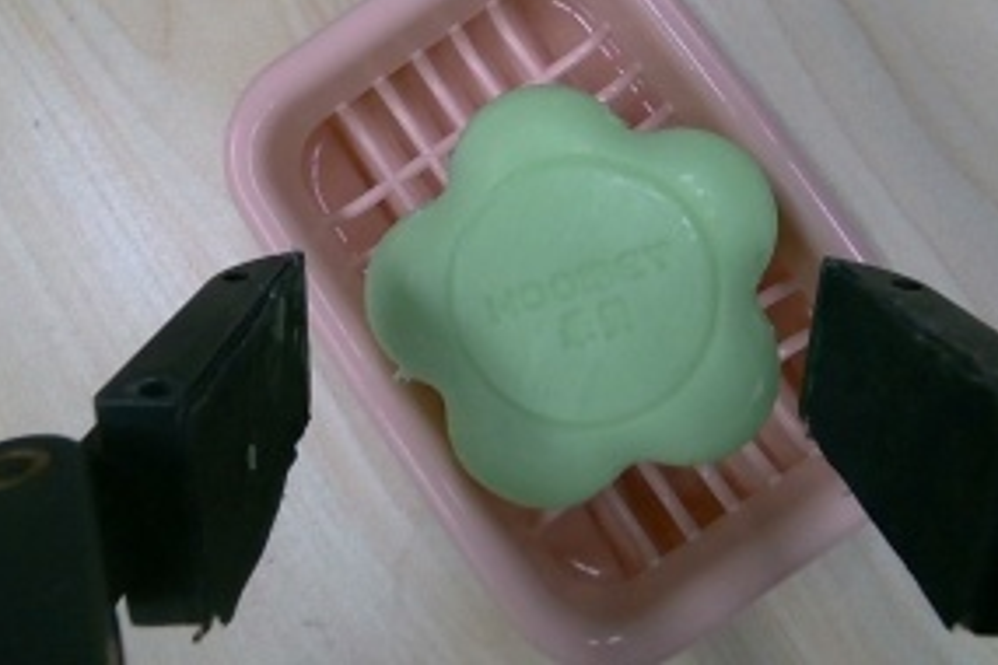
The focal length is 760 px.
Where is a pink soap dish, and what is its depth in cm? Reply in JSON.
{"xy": [537, 5], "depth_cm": 14.2}
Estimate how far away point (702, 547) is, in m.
0.130
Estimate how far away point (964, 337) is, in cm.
7.4
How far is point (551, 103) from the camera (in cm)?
11.3
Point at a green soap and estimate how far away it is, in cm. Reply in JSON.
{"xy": [562, 281], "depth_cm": 10.8}
